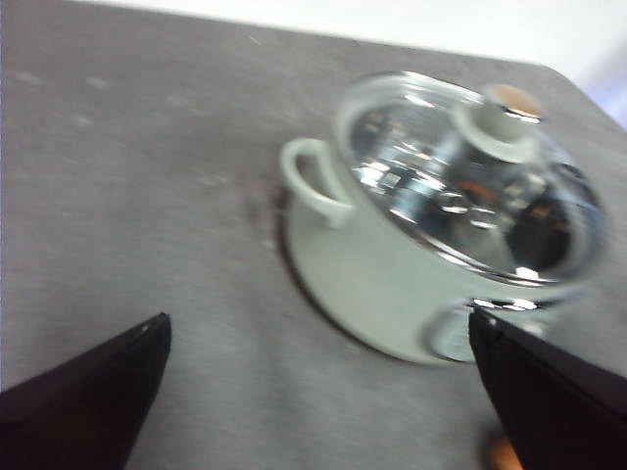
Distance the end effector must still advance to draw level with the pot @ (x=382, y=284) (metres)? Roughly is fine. Approx. 0.16 metres.
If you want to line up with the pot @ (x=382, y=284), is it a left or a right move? Right.
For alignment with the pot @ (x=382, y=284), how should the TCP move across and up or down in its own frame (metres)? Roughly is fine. Right by 0.04 metres and down by 0.07 metres.
